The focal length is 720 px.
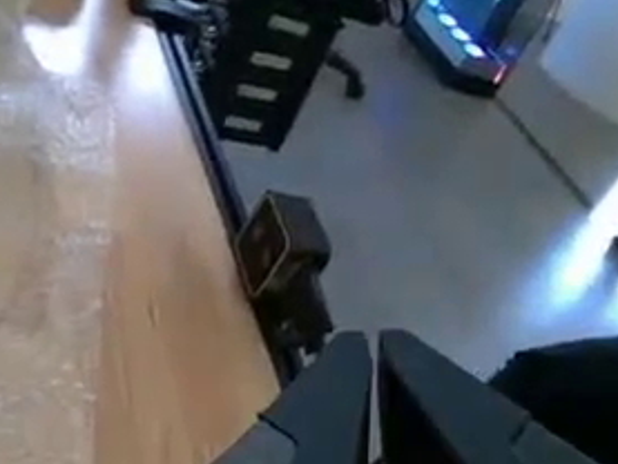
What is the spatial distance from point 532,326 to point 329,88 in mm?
1029

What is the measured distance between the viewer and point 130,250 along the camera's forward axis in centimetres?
38.6

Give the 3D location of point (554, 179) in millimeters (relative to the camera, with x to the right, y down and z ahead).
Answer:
(854, -182, 2530)

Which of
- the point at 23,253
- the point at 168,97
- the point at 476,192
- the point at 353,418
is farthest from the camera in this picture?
the point at 476,192

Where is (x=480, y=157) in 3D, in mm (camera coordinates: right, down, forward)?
(571, -248, 2422)

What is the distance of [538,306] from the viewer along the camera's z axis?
1874 millimetres

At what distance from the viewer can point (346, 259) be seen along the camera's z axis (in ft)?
5.516

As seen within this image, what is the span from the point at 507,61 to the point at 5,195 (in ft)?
8.877

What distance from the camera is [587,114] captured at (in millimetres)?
3216

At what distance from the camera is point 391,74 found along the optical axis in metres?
2.659

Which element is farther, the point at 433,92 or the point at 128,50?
the point at 433,92

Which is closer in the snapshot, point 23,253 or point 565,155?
point 23,253

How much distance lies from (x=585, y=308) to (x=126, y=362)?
71.98 inches

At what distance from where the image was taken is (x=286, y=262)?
14.25 inches

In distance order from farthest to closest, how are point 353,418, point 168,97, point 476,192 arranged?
1. point 476,192
2. point 168,97
3. point 353,418

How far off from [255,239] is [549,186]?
2.263 m

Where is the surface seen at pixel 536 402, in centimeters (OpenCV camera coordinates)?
(22.8, 17.1, 72.1)

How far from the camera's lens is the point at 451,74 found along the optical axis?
2.765 metres

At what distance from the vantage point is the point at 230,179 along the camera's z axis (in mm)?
476

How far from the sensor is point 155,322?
14.11 inches

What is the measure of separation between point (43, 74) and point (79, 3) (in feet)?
0.423

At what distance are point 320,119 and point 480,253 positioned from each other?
61.3 centimetres

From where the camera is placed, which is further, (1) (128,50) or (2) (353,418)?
(1) (128,50)
